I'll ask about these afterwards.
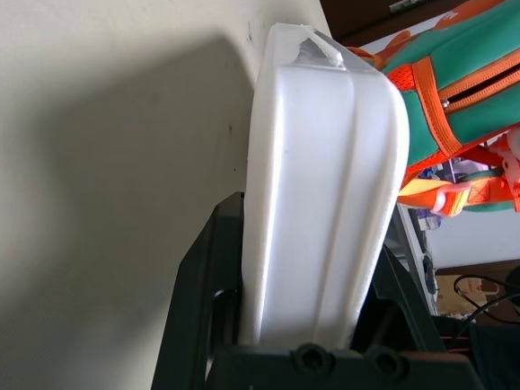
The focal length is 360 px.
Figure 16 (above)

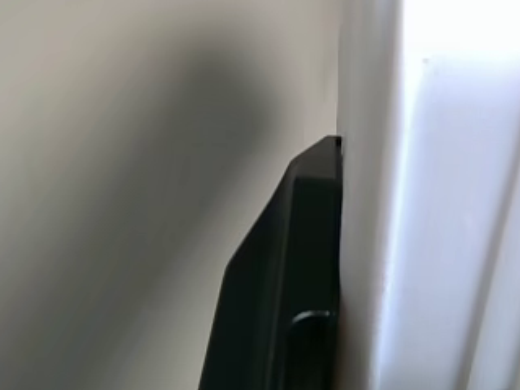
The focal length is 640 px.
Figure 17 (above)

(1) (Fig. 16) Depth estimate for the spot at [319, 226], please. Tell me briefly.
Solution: It's 7 centimeters away.
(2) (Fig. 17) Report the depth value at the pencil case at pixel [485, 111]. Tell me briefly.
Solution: Estimated at 6 centimeters.
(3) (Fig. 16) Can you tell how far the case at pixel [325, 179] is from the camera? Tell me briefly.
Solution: I'd estimate 7 centimeters.
